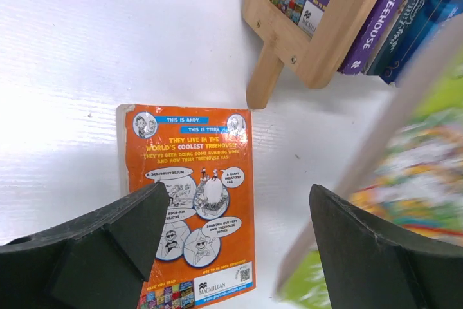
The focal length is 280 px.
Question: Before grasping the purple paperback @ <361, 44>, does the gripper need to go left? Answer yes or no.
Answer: No

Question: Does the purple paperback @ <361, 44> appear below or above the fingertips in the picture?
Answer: Above

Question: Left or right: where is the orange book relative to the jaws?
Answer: Left

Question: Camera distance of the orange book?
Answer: 257 millimetres

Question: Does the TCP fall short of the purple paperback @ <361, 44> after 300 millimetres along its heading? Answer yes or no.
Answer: No

